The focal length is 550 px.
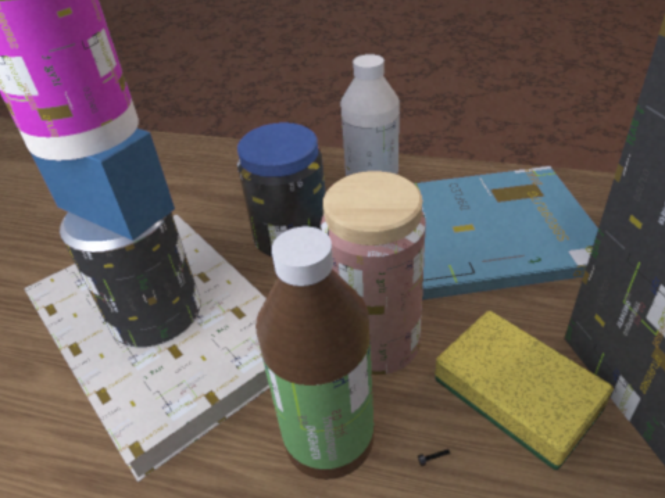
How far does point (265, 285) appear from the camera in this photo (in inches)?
20.32

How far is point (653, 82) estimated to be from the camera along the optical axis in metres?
0.29

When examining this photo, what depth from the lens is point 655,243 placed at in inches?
12.50

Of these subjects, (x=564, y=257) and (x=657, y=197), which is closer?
(x=657, y=197)

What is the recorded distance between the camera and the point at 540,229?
522 mm

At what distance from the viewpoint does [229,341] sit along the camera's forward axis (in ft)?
1.43

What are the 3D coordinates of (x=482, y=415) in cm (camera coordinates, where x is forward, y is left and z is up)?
(39.7, -10.8, -12.0)

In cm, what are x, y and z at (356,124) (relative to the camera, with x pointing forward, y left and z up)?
(55.5, -2.4, 12.7)

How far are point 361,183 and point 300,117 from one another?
6.609 ft

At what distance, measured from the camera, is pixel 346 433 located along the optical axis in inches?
13.43

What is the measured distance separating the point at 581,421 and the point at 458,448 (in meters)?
0.08

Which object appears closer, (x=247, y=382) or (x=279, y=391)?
(x=279, y=391)

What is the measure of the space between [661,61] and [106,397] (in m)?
0.41

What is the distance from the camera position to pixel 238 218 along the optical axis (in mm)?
595

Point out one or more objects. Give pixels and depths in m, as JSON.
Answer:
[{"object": "bottle", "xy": [317, 358], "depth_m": 0.289}, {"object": "sponge", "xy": [524, 387], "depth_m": 0.383}, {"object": "book", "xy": [501, 232], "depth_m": 0.523}]

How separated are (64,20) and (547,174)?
482mm

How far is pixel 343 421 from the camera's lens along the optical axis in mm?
331
